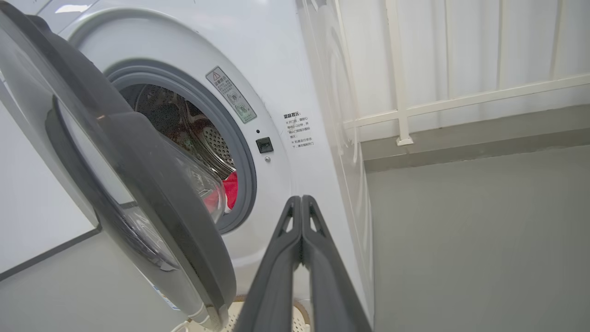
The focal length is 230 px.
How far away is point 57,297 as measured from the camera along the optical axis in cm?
96.8

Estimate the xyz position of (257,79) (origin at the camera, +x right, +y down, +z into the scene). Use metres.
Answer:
(-0.043, -0.125, 0.269)

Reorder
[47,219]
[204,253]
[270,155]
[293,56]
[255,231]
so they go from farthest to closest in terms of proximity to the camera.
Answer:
1. [47,219]
2. [255,231]
3. [270,155]
4. [293,56]
5. [204,253]

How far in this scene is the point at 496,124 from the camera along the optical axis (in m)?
1.028

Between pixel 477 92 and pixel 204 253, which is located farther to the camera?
pixel 477 92

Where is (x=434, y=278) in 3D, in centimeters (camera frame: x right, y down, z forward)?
(35.9, 24.2, 56.1)

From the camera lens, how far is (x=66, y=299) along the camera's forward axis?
0.932 metres

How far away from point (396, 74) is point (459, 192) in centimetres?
58.7

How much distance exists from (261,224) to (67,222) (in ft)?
5.766

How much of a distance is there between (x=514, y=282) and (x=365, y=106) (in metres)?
0.956

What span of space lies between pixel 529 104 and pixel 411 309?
116.4 centimetres

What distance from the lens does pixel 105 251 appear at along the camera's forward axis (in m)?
1.210

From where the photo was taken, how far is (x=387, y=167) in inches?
43.13

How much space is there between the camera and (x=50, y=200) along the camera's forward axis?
1365 millimetres

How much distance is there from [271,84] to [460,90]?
3.777ft

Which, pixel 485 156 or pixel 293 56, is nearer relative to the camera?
pixel 293 56

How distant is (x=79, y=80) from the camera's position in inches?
5.50

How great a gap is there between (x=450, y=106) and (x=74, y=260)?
215.3 cm

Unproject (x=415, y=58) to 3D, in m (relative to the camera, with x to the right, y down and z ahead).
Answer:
(0.568, -0.584, 1.034)

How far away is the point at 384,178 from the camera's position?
1050mm

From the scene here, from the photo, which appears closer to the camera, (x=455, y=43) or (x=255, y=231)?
(x=255, y=231)

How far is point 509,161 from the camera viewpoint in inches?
34.56

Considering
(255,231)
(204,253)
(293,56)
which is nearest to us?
(204,253)
